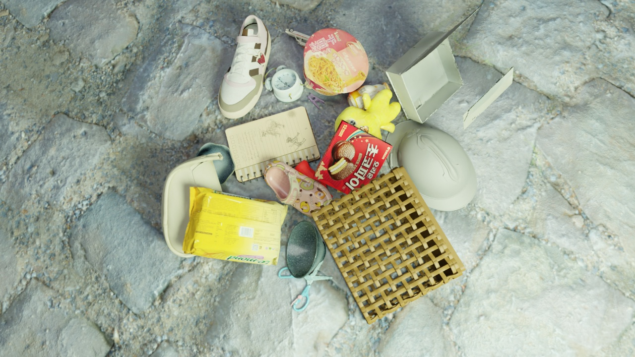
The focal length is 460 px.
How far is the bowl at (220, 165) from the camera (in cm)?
117.6
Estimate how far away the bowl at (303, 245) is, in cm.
108.5
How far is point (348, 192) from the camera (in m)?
1.137
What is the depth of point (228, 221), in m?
1.037
